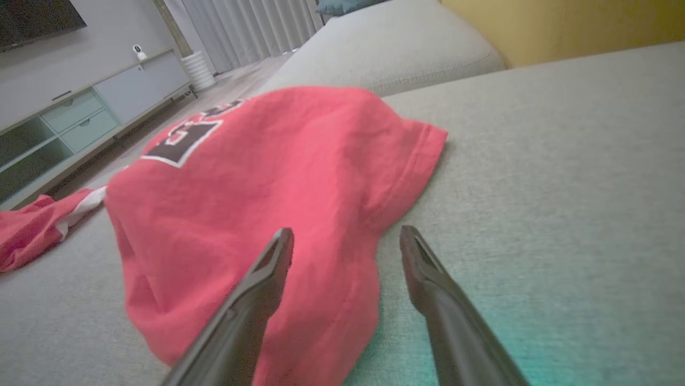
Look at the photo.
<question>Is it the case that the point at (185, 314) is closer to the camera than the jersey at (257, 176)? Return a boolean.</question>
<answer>True</answer>
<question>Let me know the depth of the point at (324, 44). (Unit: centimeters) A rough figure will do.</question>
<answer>Looks like 75 centimeters.</answer>
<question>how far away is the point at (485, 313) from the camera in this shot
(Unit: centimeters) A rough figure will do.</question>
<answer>The depth is 10 centimeters.</answer>
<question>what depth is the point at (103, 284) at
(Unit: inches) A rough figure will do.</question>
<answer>It's roughly 7 inches from the lens.</answer>
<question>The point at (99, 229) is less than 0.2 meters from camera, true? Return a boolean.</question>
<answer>False</answer>
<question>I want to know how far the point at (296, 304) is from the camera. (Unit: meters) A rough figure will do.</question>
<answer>The depth is 0.10 meters.</answer>
